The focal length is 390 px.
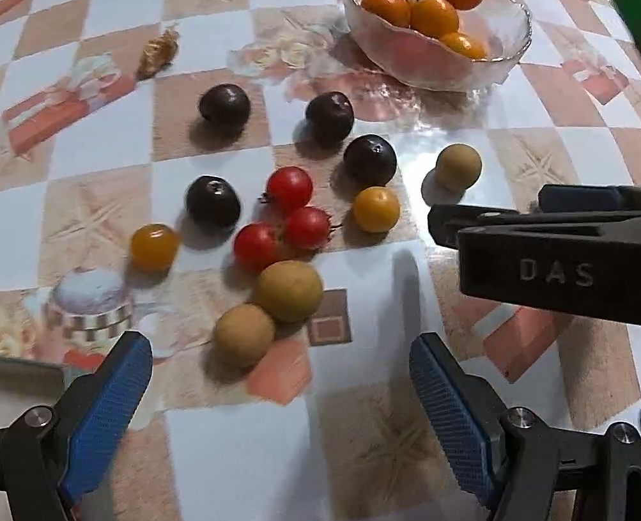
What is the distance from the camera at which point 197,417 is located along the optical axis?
6.18 inches

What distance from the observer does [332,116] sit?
0.190 metres

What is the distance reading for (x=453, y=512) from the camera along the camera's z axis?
0.152 m

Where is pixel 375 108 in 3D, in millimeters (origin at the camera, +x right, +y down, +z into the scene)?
(34, -88, 219)

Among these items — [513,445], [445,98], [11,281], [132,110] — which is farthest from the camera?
[445,98]

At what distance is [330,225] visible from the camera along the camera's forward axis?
0.179 meters

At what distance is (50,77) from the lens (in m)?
0.207

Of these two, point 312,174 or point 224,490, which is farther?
point 312,174

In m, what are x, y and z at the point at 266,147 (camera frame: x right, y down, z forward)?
(-0.029, -0.060, 0.203)

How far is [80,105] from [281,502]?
250 millimetres

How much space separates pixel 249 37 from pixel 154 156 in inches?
4.30

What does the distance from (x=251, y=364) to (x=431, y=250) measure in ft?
0.339

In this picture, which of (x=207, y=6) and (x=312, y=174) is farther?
(x=207, y=6)

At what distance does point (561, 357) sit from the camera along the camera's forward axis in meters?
0.182

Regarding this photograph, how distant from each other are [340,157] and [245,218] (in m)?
0.061

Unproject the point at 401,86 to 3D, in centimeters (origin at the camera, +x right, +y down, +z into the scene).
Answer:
(5.3, -10.8, 22.8)

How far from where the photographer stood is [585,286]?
83 millimetres

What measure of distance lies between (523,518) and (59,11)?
0.398 metres

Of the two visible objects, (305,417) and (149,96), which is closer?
(305,417)

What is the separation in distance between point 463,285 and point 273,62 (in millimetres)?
187

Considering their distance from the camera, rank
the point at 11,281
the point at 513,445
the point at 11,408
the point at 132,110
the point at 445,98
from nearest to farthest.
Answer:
the point at 513,445 → the point at 11,408 → the point at 11,281 → the point at 132,110 → the point at 445,98

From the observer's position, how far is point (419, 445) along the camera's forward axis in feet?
0.533

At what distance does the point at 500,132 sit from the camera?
225mm
